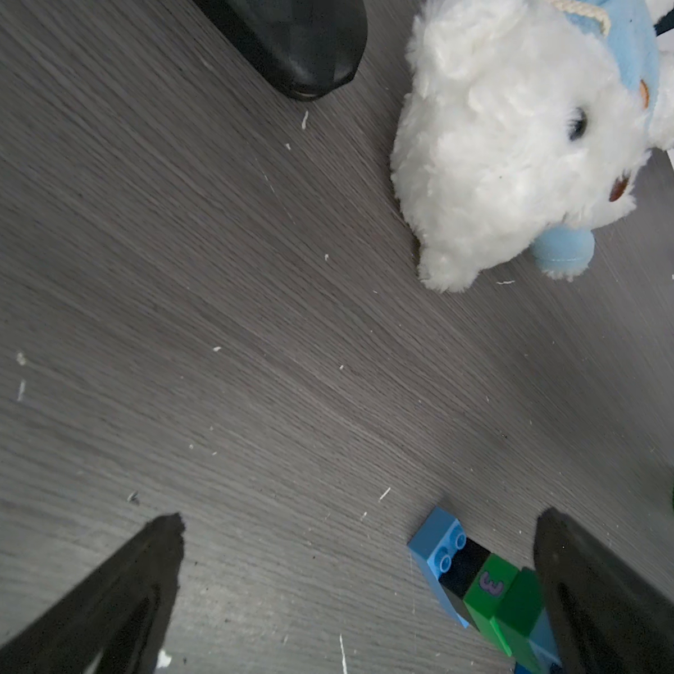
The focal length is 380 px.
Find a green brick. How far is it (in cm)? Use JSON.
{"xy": [519, 611], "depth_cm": 19.2}
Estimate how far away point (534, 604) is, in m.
0.191
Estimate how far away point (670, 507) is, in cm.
49.5
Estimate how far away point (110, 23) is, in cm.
15.1
